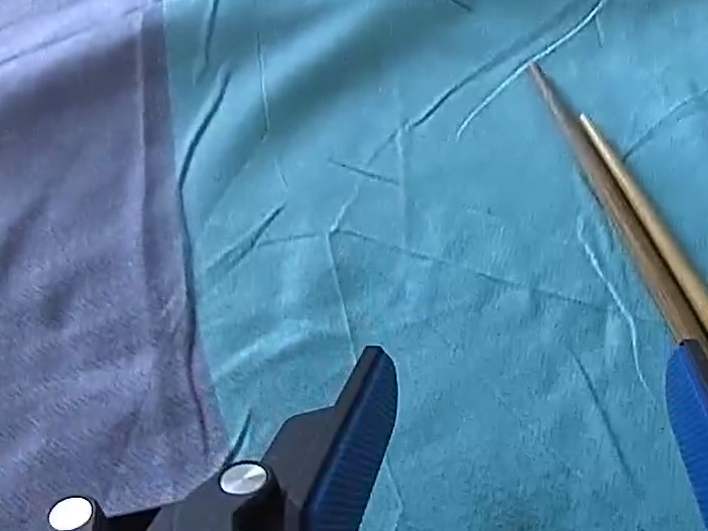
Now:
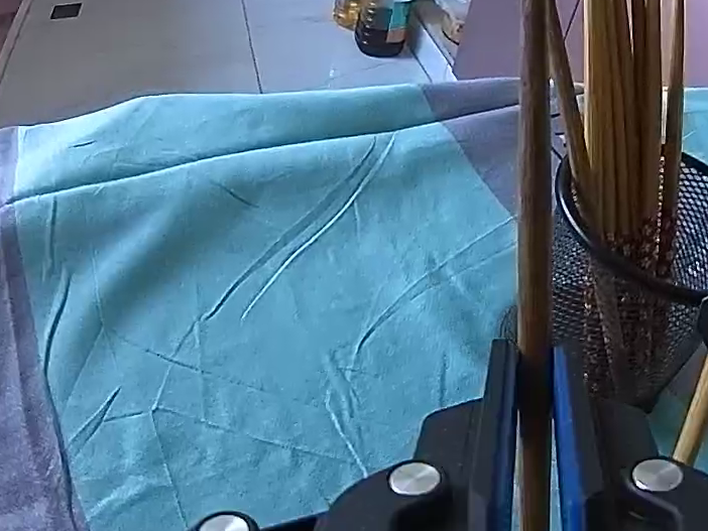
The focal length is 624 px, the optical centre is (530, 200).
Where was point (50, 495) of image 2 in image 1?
[163, 344]
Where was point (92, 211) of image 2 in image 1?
[265, 7]
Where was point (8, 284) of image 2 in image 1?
[144, 85]
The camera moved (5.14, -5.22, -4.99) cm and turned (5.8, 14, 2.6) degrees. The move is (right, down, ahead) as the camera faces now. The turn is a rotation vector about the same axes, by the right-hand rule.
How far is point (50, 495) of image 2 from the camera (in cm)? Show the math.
Same point in image 1: (163, 344)
Lens distortion: too large to triangulate
Depth by eye ≈ 15.4 cm
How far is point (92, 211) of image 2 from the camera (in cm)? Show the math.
Same point in image 1: (265, 7)
Lens distortion: too large to triangulate
Depth by eye ≈ 23.9 cm
